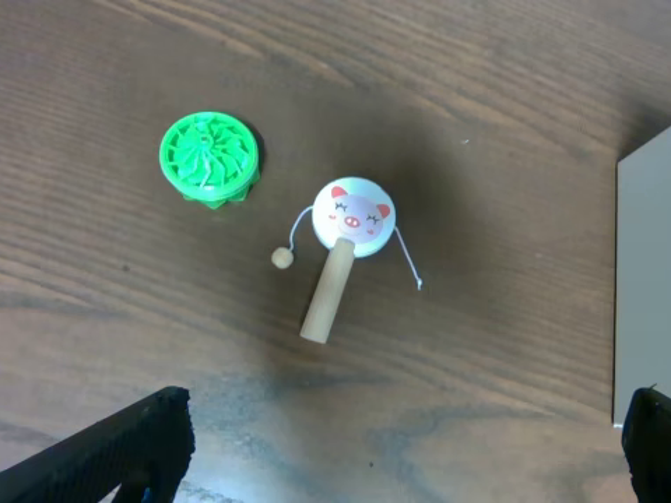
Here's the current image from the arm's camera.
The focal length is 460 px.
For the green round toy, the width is 5.0 cm.
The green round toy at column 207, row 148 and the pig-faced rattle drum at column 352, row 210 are 8.7 cm apart.
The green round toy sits 24.6 cm from the camera.
